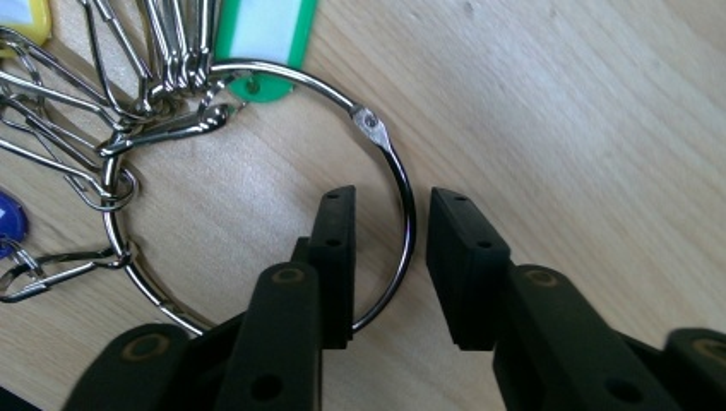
For this image, is the camera closer to the surface at (632, 293) or not, when compared with the surface at (416, 17)?
Answer: no
For this image, determine the depth of the surface at (47, 122). I need it in millimeters.
Answer: about 96 mm
Depth of the surface at (209, 268) from the viewer? I need it in millimeters.
Answer: about 112 mm
Calculate the distance from the surface at (184, 324) to the surface at (416, 17). I need it in millimeters.
Answer: about 111 mm
Quick check: how far is the surface at (209, 268) from the surface at (368, 124)? I need it in millimeters.
Answer: about 64 mm
300 mm — is the surface at (184, 324) closer than that to the camera?
Answer: yes
Depth estimate for the surface at (124, 249), please. I need it in millimeters.
Answer: about 105 mm
